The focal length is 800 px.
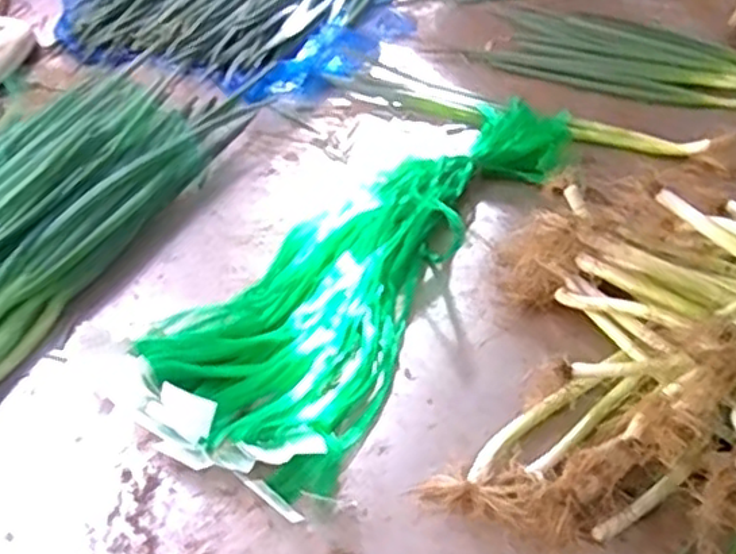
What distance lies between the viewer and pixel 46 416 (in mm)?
841

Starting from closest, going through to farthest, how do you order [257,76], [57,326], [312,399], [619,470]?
[619,470], [312,399], [57,326], [257,76]

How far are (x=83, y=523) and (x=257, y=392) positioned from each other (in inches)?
8.18

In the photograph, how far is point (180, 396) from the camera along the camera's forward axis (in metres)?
0.79

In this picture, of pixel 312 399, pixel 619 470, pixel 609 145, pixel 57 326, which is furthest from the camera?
pixel 609 145

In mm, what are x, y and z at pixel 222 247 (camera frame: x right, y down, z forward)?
(-189, -38, 1026)

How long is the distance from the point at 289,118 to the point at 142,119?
250 millimetres

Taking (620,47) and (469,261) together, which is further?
(620,47)

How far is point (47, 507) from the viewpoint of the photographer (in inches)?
30.17

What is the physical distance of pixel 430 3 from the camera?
1488 millimetres

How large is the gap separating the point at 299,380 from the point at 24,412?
29.3 centimetres

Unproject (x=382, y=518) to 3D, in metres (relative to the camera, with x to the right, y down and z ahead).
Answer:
(0.014, 0.227, 0.758)

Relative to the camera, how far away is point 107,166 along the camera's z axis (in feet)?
3.31

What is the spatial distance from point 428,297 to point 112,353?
369mm

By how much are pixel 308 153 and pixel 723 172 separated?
592 mm

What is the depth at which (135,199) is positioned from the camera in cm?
100.9

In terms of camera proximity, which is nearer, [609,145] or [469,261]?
[469,261]

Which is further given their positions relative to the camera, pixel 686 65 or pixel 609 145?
pixel 686 65

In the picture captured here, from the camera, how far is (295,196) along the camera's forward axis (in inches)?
43.32

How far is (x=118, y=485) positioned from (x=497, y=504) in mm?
366

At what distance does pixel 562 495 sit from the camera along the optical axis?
73.8 cm

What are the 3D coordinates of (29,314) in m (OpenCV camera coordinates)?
(-0.387, 0.042, 0.905)

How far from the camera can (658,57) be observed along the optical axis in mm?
1342
